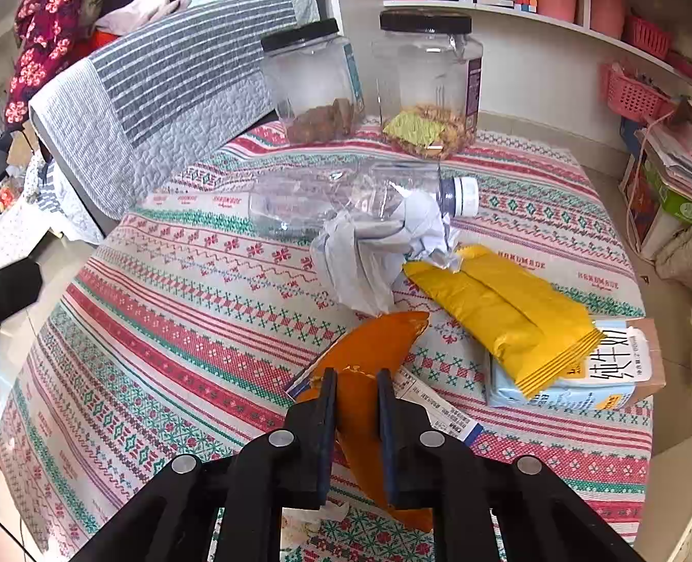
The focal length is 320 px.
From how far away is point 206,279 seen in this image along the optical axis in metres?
0.256

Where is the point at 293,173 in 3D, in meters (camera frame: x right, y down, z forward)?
(-0.043, -0.087, 0.243)

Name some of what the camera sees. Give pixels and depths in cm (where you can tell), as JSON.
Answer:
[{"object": "crushed clear bottle", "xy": [349, 197]}, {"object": "light blue milk carton", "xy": [590, 377], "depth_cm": 12.4}, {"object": "printed label strip", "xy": [441, 407], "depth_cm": 14.8}, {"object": "crumpled white paper", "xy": [374, 259], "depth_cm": 17.7}, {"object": "patterned tablecloth", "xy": [179, 351], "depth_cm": 21.4}, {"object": "yellow wrapper", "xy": [502, 320], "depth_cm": 14.4}]

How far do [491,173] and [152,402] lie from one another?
37.1cm

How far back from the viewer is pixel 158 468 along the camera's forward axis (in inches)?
6.11

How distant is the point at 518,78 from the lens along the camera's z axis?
678 mm

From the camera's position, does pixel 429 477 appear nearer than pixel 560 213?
Yes

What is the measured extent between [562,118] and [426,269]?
90.6 centimetres

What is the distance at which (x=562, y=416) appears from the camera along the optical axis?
0.460 ft

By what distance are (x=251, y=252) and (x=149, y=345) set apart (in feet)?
0.394

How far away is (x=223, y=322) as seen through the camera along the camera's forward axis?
226 mm

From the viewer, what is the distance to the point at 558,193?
25.7 centimetres

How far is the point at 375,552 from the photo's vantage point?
0.116m

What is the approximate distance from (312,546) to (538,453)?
0.436 feet

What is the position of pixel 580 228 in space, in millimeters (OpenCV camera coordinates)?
(212, -51, 227)

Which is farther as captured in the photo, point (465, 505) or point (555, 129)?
point (555, 129)

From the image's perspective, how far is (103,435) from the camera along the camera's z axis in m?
0.171

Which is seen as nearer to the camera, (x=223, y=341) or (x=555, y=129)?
(x=223, y=341)
